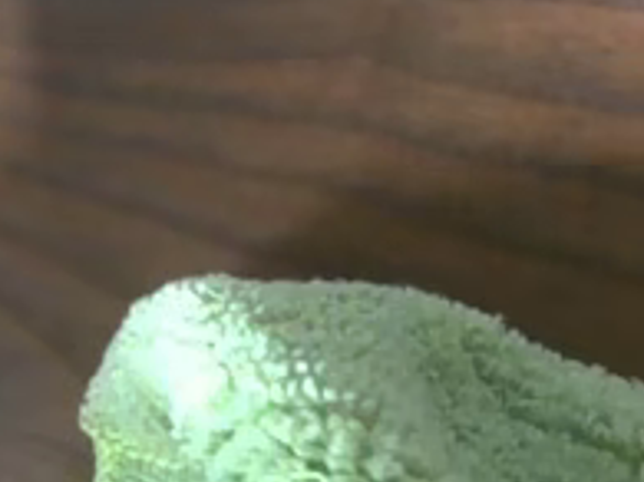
What's the z-distance of point x=123, y=447 from the camera?

16.0 centimeters

How far away does point x=464, y=259 sit from the point where this was shot?

14.4 centimeters

Estimate depth: point x=275, y=480.

9.4 centimeters

Range to point x=117, y=275?

18.7 centimeters

point x=123, y=236 further from lens than point x=295, y=199
Yes or no?

Yes

I'd like the distance from the camera to point x=242, y=308.

11.5 centimeters

